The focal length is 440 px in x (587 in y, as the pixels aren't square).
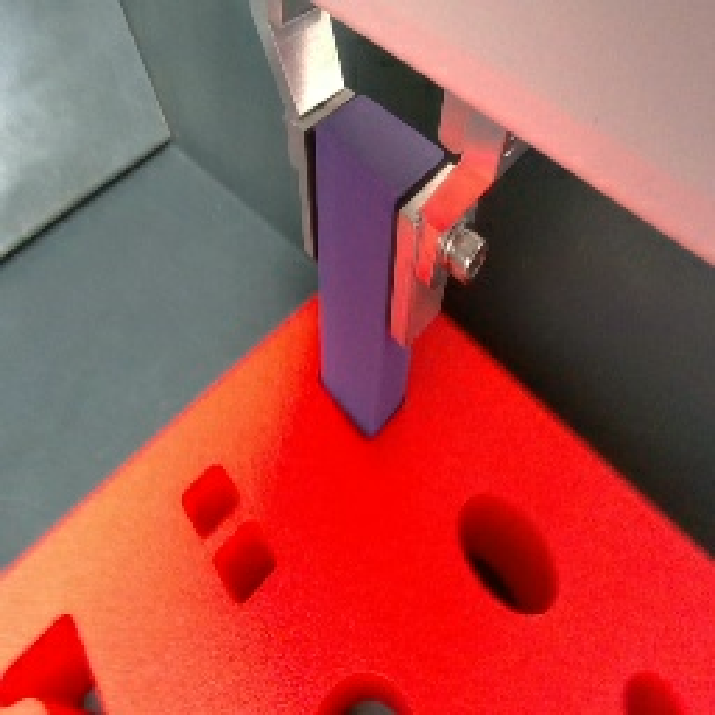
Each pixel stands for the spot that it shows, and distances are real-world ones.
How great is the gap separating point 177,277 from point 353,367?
0.587 feet

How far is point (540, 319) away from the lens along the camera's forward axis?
207 millimetres

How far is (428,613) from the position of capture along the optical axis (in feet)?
0.482

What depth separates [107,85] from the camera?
13.81 inches

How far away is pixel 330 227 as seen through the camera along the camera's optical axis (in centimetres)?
14.9

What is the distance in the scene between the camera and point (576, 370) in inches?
7.96

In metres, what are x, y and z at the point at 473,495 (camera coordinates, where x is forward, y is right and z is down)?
(0.166, 0.047, 0.040)

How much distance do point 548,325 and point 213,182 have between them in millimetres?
265

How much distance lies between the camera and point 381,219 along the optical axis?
0.129 m

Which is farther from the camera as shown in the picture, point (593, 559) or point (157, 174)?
point (157, 174)

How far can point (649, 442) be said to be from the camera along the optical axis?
0.190m

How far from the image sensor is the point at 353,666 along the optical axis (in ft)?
0.461

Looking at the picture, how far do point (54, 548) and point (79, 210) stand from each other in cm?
24.6

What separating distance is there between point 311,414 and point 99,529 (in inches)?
3.46

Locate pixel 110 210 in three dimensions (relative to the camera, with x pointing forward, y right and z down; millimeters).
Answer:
(337, -186, -86)

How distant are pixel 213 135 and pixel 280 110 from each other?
0.288 ft

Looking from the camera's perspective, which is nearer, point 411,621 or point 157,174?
point 411,621

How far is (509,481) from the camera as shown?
167 mm

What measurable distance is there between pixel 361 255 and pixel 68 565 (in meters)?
0.137

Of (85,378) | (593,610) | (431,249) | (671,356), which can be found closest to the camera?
(431,249)

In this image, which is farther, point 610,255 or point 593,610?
point 610,255

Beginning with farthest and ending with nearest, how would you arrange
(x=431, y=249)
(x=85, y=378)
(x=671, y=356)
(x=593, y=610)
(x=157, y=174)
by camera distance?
1. (x=157, y=174)
2. (x=85, y=378)
3. (x=671, y=356)
4. (x=593, y=610)
5. (x=431, y=249)

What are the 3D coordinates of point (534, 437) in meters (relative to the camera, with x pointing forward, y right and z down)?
(0.175, 0.075, 0.024)
